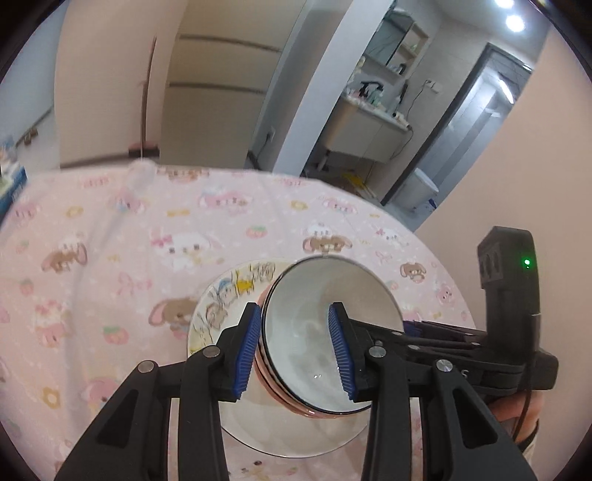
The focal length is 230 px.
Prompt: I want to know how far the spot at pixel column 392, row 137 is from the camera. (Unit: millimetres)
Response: Close to 1622 mm.

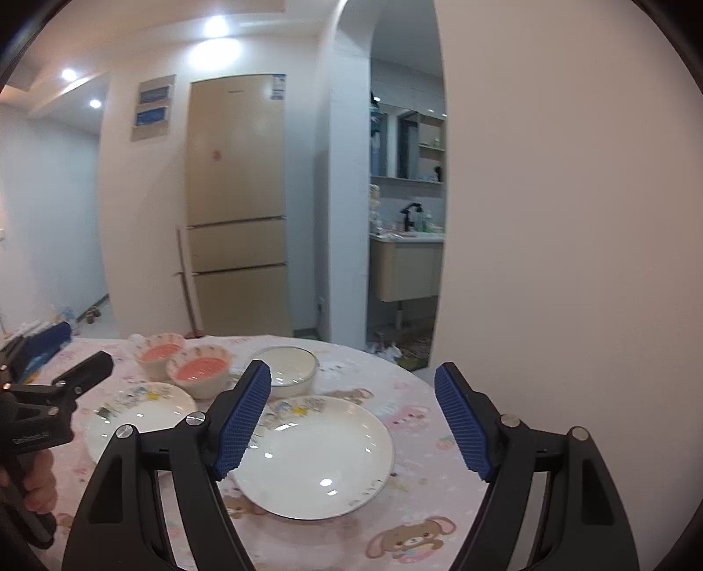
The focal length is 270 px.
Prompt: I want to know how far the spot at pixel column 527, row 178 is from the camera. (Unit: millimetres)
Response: Close to 333 mm.

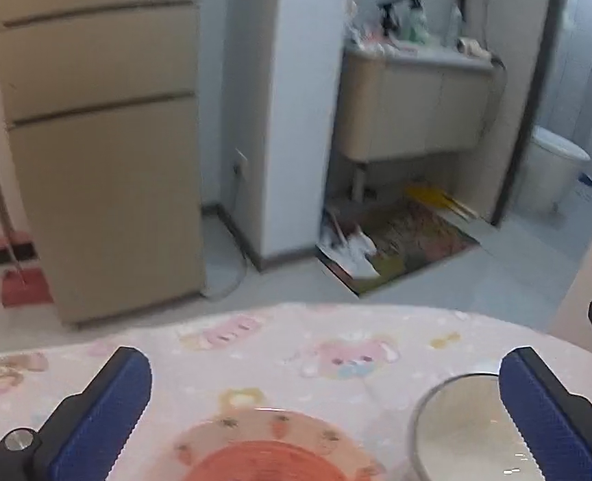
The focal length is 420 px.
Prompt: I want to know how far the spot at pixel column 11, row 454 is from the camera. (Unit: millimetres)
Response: Close to 61 mm.

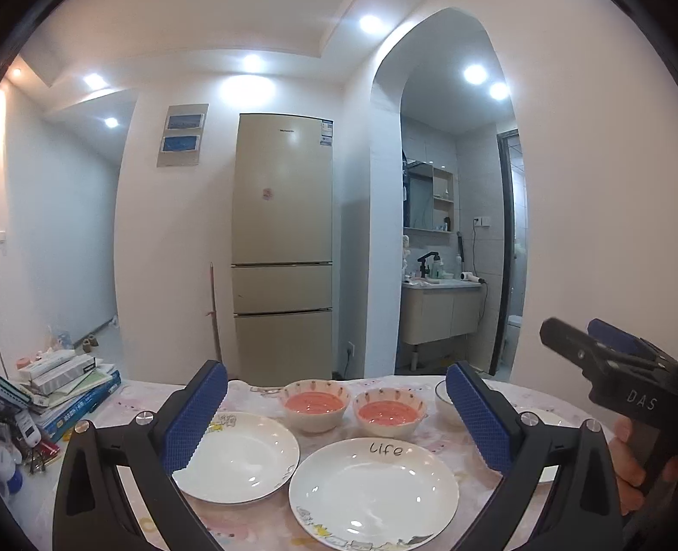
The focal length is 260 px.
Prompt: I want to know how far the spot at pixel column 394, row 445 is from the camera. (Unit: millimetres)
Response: Close to 316 mm.

